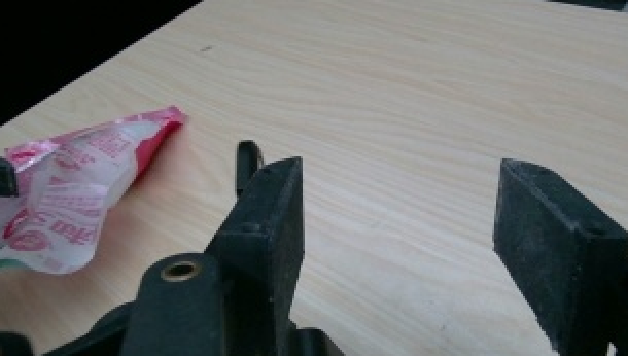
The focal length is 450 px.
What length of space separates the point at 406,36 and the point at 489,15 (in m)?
0.090

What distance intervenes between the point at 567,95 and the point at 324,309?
0.254 meters

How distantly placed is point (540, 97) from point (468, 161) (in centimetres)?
9.3

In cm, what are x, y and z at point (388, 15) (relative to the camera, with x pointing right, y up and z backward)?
(8.3, 18.2, -48.9)

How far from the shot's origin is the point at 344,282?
277mm

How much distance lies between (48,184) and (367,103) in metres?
0.245

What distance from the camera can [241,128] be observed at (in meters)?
0.405

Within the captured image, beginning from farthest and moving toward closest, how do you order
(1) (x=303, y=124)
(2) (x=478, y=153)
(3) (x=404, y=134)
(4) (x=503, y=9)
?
(4) (x=503, y=9) → (1) (x=303, y=124) → (3) (x=404, y=134) → (2) (x=478, y=153)

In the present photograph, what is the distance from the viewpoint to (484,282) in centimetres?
25.4

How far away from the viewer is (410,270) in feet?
0.891

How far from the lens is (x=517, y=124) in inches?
13.03

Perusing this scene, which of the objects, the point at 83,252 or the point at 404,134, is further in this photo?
the point at 404,134

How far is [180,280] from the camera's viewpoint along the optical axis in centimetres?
6.8

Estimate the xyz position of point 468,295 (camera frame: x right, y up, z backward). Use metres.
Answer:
(0.089, -0.068, -0.251)

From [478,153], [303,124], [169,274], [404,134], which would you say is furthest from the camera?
[303,124]

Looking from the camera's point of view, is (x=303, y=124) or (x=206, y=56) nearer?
(x=303, y=124)

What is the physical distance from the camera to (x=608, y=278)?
0.066 meters

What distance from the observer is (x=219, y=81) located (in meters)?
0.469

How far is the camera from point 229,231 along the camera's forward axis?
0.073 m

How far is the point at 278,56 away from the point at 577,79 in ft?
0.948

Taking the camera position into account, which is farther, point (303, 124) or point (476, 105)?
point (303, 124)

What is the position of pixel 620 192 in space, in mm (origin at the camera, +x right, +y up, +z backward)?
(198, -10, -269)

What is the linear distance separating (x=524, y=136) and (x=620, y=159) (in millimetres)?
66
